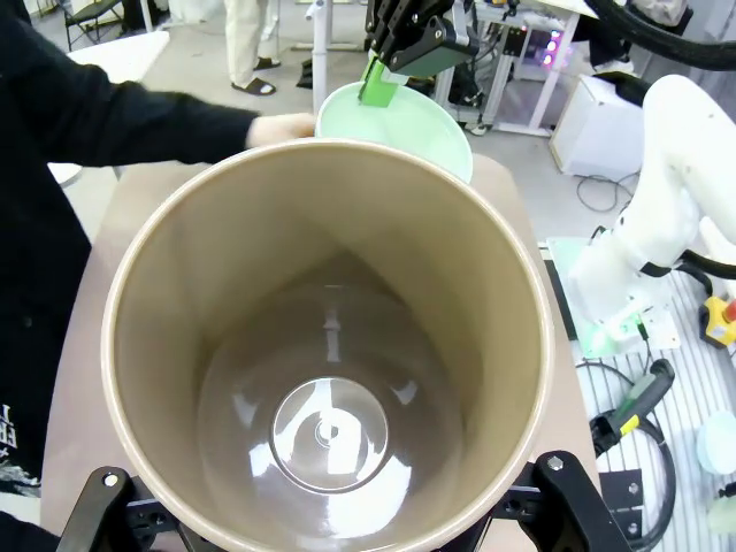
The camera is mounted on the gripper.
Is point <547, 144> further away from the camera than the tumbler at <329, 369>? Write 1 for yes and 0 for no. 1
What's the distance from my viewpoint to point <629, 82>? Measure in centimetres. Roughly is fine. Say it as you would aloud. one hundred fifty-one centimetres
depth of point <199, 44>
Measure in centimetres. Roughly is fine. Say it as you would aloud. two hundred fifty-nine centimetres
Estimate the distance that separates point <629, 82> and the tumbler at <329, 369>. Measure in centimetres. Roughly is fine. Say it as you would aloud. two hundred eleven centimetres
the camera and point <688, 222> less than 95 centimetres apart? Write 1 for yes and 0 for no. 1
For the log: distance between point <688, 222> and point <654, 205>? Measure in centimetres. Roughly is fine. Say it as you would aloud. six centimetres
